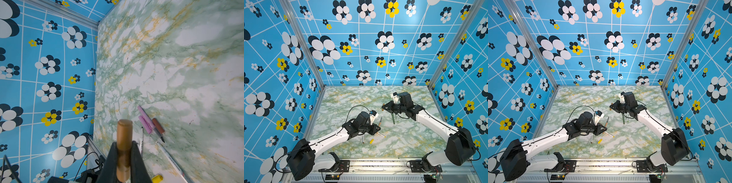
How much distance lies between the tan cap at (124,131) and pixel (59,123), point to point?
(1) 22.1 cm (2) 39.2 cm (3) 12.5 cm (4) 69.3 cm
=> 4
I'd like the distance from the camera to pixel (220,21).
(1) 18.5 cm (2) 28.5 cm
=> 1
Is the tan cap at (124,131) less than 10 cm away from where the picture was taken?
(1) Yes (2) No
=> 1
